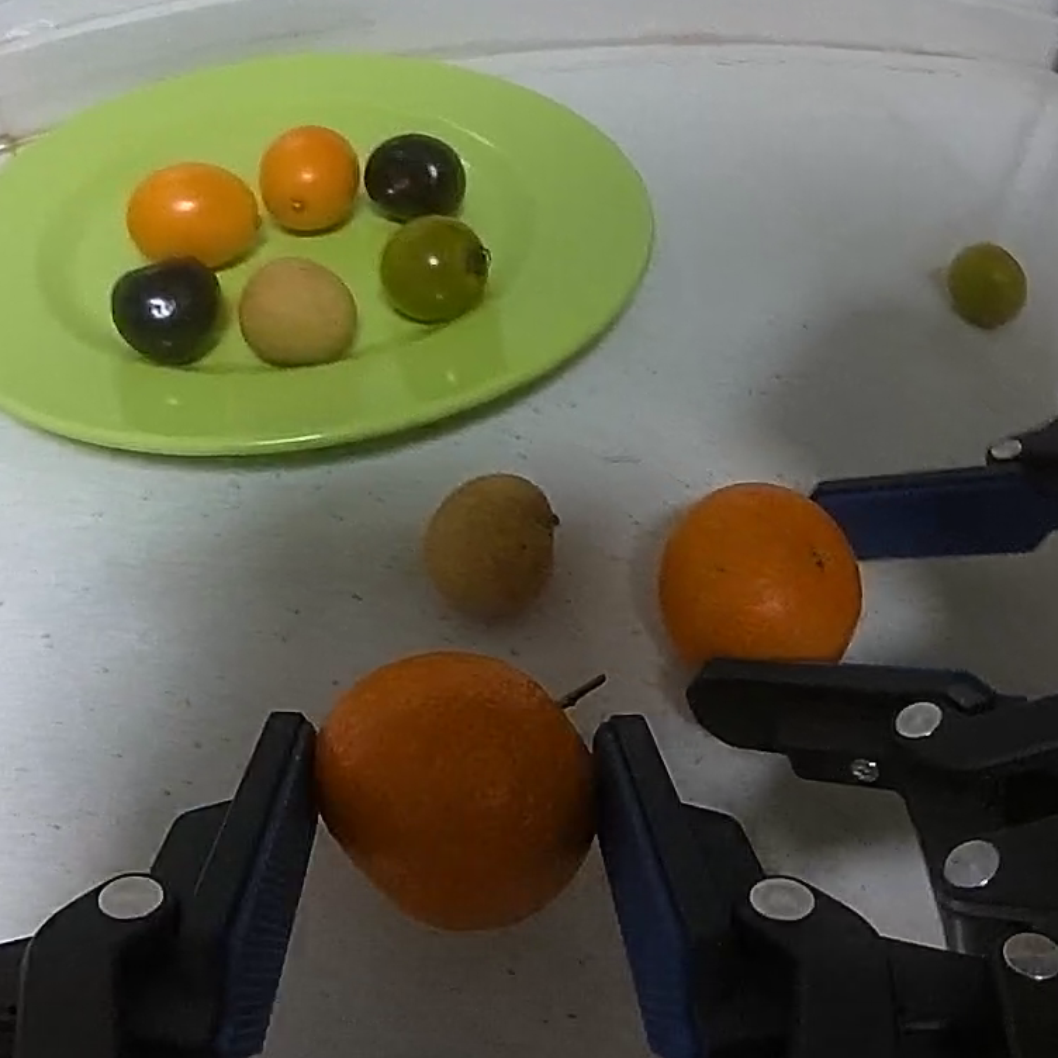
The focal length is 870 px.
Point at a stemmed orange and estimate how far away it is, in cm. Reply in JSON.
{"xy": [455, 788], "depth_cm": 9.8}
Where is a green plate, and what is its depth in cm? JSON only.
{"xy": [578, 296], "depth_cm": 21.7}
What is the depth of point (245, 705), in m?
0.160
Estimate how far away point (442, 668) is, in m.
0.112
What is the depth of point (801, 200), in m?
0.294
